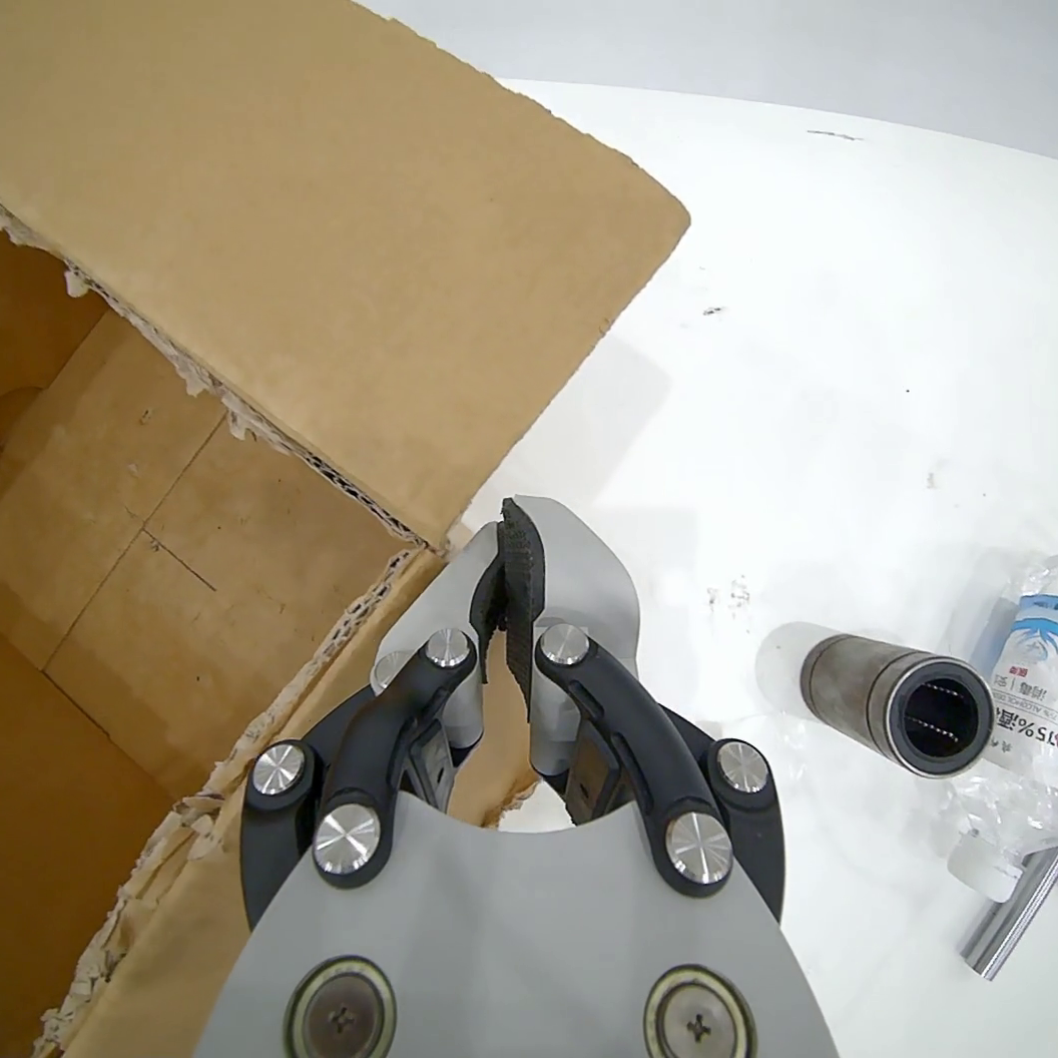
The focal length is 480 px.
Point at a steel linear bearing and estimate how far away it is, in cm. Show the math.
Location: (877, 700)
Edge pixels: (878, 752), (913, 648)
Span in pixels = √((913 - 878)² + (752 - 648)²) = 110 px
True span ≈ 4.8 cm
Distance from the camera = focal length · true span / span in pixels = 480 · 4.8 / 110 = 20.9 cm
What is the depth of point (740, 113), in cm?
30.5
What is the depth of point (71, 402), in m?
0.29
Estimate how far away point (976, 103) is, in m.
0.31
